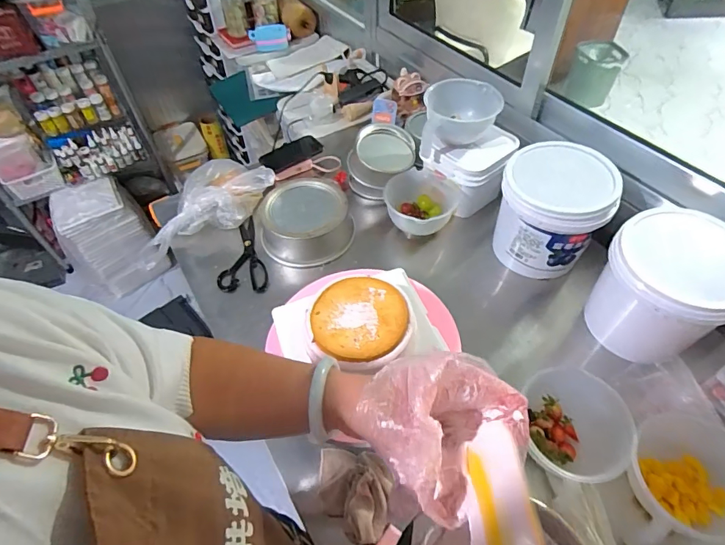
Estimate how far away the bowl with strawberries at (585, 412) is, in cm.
65.3
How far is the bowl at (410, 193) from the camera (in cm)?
95.5
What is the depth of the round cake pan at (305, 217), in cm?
97.8
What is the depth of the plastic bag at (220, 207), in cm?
102.1
